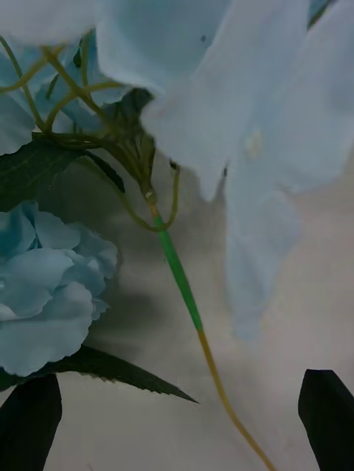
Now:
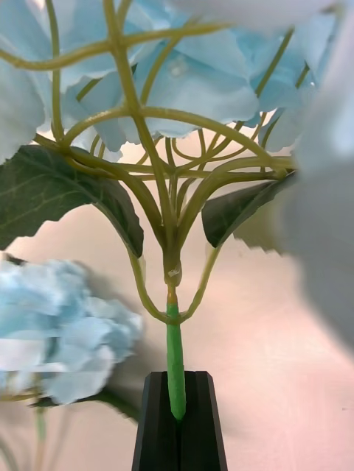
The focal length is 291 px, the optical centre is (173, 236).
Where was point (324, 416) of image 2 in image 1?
out of view
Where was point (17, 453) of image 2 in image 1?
out of view
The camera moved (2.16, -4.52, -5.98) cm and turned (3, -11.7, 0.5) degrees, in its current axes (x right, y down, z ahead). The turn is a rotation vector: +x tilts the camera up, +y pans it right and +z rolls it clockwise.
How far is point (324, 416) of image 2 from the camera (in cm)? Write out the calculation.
Match in image 1: out of view, so can't triangulate
Depth by eye ≈ 16.4 cm
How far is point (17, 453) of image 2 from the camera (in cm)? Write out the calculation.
Match in image 1: out of view, so can't triangulate
Depth by eye ≈ 27.7 cm
